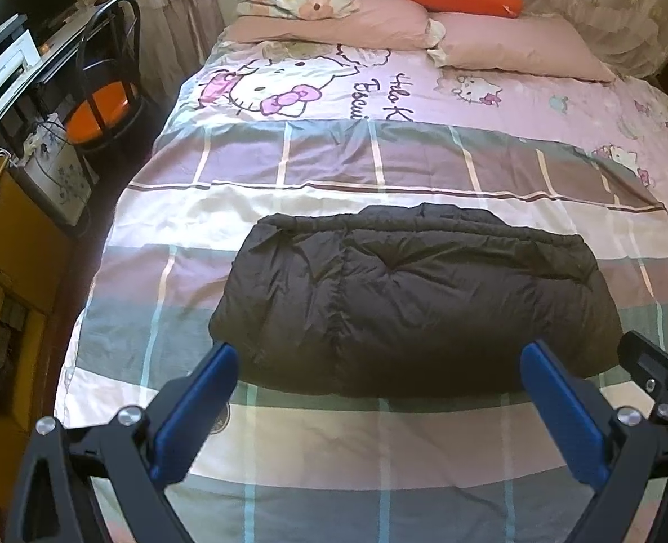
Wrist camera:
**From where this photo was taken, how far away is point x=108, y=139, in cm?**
104.6

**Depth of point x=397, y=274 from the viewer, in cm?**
47.8

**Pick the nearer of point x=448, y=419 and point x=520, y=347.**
point x=520, y=347

